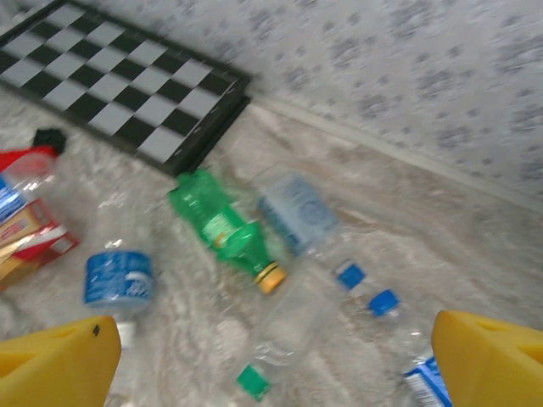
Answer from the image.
Query: Do you know how far the fingertips are from the green bottle seen at (221, 227) (inches)?
Result: 10.0 inches.
